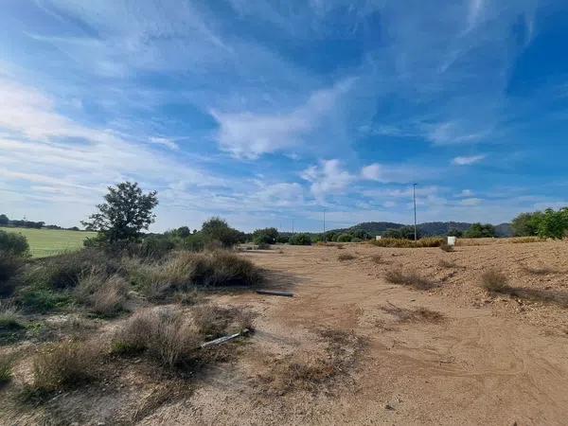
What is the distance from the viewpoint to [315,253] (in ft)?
87.6

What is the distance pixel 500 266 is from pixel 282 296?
8018mm

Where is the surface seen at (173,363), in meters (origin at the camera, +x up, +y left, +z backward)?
(-2.10, 1.55, -4.56)

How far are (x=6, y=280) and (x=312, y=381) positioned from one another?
9.55 metres

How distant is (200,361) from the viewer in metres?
4.85

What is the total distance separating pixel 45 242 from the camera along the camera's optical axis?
1941 cm

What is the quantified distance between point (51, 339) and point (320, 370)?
15.4ft

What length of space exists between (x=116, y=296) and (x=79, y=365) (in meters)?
4.26

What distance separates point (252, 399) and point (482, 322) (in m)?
5.66

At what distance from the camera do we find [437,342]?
596 centimetres

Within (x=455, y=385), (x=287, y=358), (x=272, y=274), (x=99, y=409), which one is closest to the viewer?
(x=99, y=409)

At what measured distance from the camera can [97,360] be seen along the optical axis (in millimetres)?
4531

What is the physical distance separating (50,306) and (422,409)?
8365 millimetres

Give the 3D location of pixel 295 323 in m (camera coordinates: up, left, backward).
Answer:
(-2.44, -0.26, -7.18)

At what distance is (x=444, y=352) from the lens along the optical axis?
547cm

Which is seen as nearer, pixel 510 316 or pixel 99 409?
pixel 99 409

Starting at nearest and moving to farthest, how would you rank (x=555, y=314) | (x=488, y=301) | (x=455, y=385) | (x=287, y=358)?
1. (x=455, y=385)
2. (x=287, y=358)
3. (x=555, y=314)
4. (x=488, y=301)

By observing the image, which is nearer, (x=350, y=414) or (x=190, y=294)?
(x=350, y=414)

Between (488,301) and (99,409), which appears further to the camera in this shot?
(488,301)

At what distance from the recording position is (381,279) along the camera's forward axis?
1268cm

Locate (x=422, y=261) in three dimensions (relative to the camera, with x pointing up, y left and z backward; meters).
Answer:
(-2.32, -6.59, -15.45)

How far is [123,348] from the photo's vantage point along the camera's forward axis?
497cm

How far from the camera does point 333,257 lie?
22.7 metres
